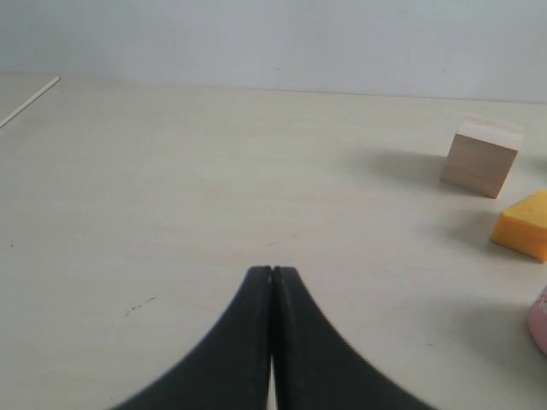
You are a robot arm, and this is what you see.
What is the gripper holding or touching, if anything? Nothing that can be seen.
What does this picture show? It shows a mostly empty light-coloured tabletop with a few small objects along the right side and a dark gripper at the bottom.
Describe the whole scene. A pale, lightly marked table surface fills most of the view, with a plain light wall behind it. On the right are a light tan block, a yellow-orange block-like object and part of a pink object cut off by the edge, with a bit of something green behind them. The dark, pointed gripper comes in from the bottom centre.
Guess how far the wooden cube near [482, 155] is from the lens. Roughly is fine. 17 inches
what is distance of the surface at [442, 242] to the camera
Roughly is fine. 15 inches
